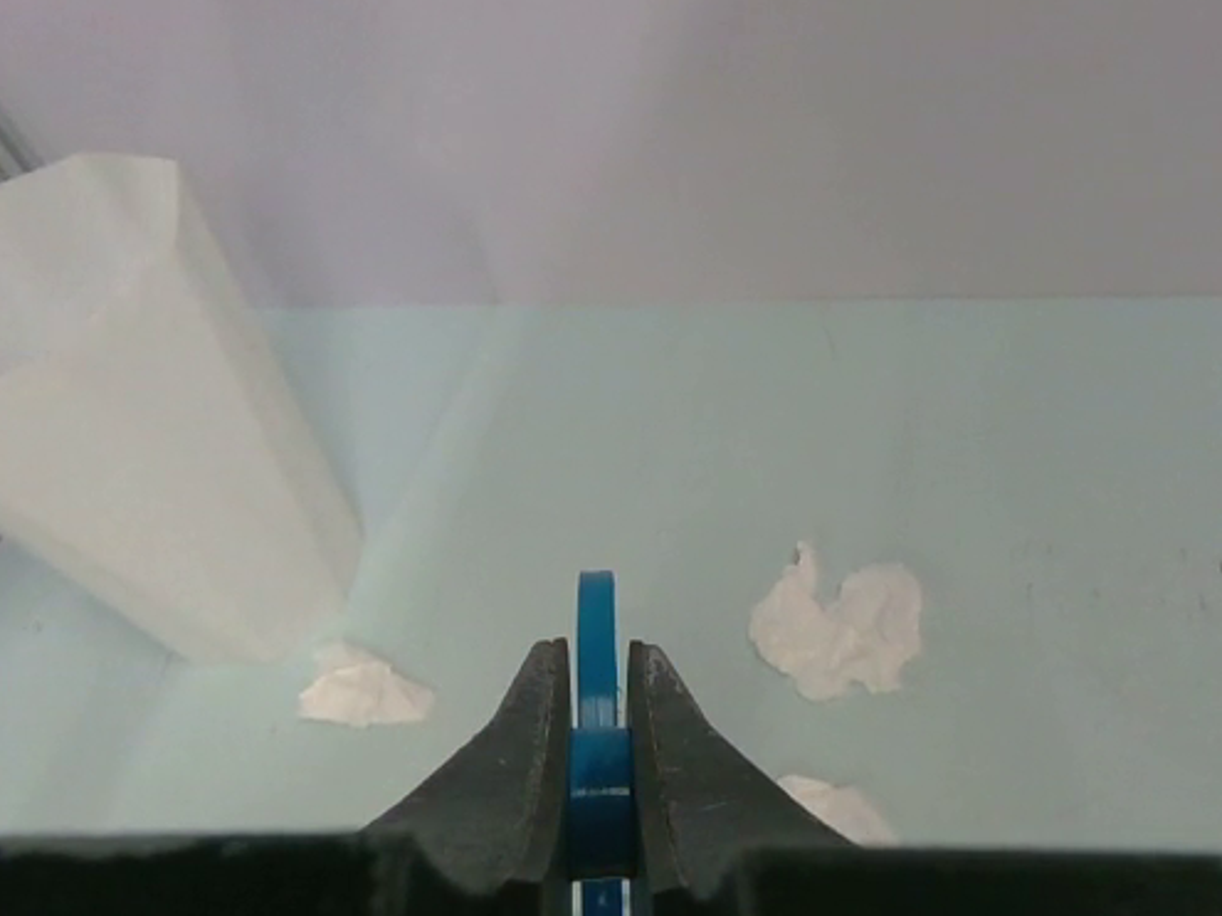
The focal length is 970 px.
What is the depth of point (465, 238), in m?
0.806
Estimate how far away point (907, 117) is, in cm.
62.5
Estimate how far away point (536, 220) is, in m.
0.772
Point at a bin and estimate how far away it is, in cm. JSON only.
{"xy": [82, 425], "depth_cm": 47.5}
